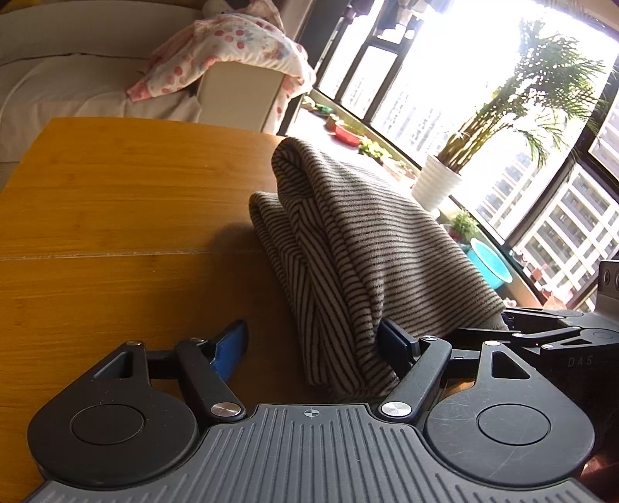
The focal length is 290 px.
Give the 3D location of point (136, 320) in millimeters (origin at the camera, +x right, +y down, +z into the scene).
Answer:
(-100, 37, 143)

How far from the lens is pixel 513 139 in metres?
1.628

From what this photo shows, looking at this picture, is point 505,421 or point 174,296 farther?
point 174,296

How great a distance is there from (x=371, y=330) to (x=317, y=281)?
0.128 feet

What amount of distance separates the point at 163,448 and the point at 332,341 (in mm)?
110

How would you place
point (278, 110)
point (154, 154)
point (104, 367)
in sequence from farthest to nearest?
point (278, 110) → point (154, 154) → point (104, 367)

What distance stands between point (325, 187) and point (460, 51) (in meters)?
2.750

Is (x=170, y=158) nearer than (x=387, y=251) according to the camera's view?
No

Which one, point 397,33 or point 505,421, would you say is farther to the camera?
point 397,33

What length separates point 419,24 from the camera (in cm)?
204.7

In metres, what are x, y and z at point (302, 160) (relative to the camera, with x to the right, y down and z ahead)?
(-0.005, -0.061, 0.177)

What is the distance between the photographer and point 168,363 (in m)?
0.087

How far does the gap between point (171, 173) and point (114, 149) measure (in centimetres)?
8.2

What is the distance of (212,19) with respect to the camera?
551 mm

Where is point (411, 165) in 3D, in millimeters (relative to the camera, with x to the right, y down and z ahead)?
(893, -809, 2384)

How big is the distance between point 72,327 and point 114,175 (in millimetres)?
161

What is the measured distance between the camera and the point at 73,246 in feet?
0.496

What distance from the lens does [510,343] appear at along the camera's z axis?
0.144 meters

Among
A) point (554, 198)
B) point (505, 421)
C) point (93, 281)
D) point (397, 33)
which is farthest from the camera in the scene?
point (397, 33)

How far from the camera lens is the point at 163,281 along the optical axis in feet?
0.560

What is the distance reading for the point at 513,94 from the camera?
1.369 m

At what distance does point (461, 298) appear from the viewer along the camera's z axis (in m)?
0.169

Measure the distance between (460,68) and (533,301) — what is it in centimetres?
199.5
